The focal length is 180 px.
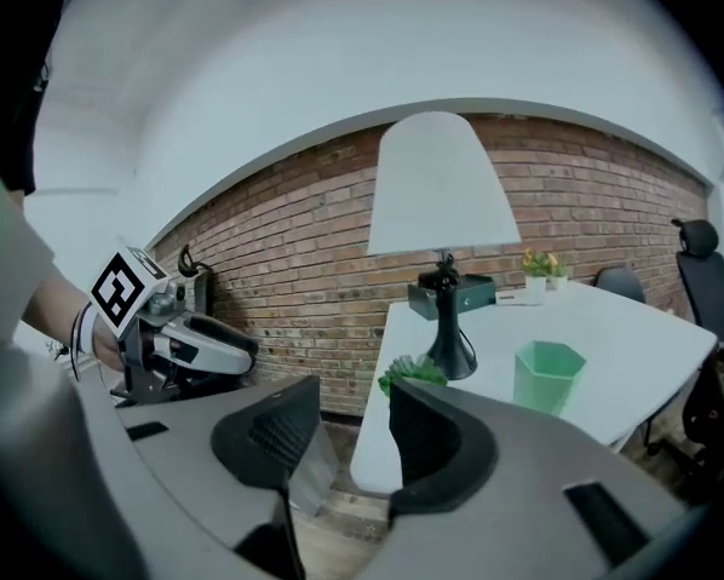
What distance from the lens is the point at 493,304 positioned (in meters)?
0.508

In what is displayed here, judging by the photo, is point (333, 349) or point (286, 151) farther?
point (333, 349)

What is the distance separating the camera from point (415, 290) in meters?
0.554

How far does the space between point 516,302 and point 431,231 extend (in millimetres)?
500

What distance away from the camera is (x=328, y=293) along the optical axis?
0.814 meters

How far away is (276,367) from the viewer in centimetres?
102.0

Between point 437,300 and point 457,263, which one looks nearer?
point 437,300

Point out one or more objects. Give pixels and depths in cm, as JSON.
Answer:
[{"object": "lamp", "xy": [442, 197], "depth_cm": 16.8}]

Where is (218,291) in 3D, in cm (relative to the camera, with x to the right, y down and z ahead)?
(-94.4, 0.9, 102.3)

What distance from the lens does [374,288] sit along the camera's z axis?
29.76 inches

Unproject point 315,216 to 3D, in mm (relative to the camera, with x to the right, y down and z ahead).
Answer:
(-200, -320, 749)

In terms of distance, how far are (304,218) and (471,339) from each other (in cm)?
76.5

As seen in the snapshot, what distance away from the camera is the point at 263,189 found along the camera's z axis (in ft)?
2.559

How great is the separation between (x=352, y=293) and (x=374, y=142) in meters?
0.635

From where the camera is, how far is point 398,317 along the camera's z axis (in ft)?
1.829

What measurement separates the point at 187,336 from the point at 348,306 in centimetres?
68.2

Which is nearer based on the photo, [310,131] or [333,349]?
[310,131]

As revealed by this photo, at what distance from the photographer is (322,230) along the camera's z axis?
75.5 cm
